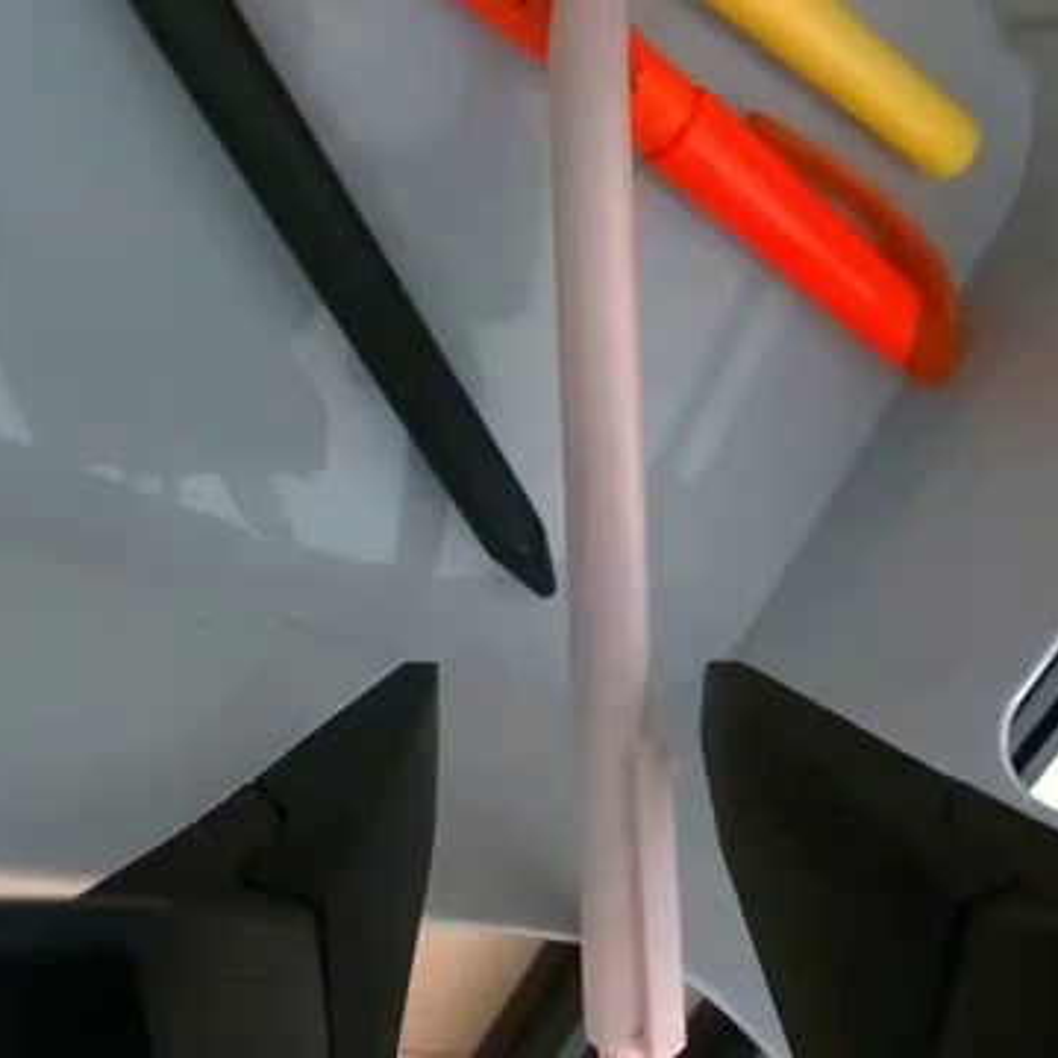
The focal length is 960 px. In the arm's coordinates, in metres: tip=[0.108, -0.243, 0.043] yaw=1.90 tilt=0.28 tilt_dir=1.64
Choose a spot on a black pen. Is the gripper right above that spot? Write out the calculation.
Black pen: pixel (360, 295)
Spot straight below the gripper: (587, 698)
Error right in the image ≈ -0.019 m
Error up in the image ≈ 0.039 m
Image right, in the arm's axes = (cos(yaw), sin(yaw)) = (cos(1.90), sin(1.90)) = (-0.323, 0.946)
Image up, in the arm's axes = (-sin(yaw), cos(yaw)) = (-0.946, -0.323)
Move = error right × image right + error up × image up = -0.019 × (-0.323, 0.946) + 0.039 × (-0.946, -0.323) = (-0.031, -0.031) m
Goal = tip + move = (0.108, -0.243) + (-0.031, -0.031) = (0.077, -0.274) m
Distance to move = √((-0.031)² + (-0.031)²) = 0.044 m
Lined up (within 0.02 m)? 0.044 ≥ 0.02, so no
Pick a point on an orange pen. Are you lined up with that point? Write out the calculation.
Orange pen: pixel (797, 207)
Spot straight below the gripper: (587, 698)
Error right in the image ≈ 0.042 m
Error up in the image ≈ 0.050 m
Image right, in the arm's axes = (cos(yaw), sin(yaw)) = (cos(1.90), sin(1.90)) = (-0.323, 0.946)
Image up, in the arm's axes = (-sin(yaw), cos(yaw)) = (-0.946, -0.323)
Move = error right × image right + error up × image up = 0.042 × (-0.323, 0.946) + 0.050 × (-0.946, -0.323) = (-0.061, 0.024) m
Goal = tip + move = (0.108, -0.243) + (-0.061, 0.024) = (0.047, -0.219) m
Distance to move = √((-0.061)² + 0.024²) = 0.066 m
Lined up (within 0.02 m)? 0.066 ≥ 0.02, so no
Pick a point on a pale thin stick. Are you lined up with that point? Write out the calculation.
Pale thin stick: pixel (598, 442)
Spot straight below the gripper: (587, 698)
Error right in the image ≈ 0.001 m
Error up in the image ≈ 0.029 m
Image right, in the arm's axes = (cos(yaw), sin(yaw)) = (cos(1.90), sin(1.90)) = (-0.323, 0.946)
Image up, in the arm's axes = (-sin(yaw), cos(yaw)) = (-0.946, -0.323)
Move = error right × image right + error up × image up = 0.001 × (-0.323, 0.946) + 0.029 × (-0.946, -0.323) = (-0.028, -0.008) m
Goal = tip + move = (0.108, -0.243) + (-0.028, -0.008) = (0.080, -0.251) m
Distance to move = √((-0.028)² + (-0.008)²) = 0.029 m
Lined up (within 0.02 m)? 0.029 ≥ 0.02, so no
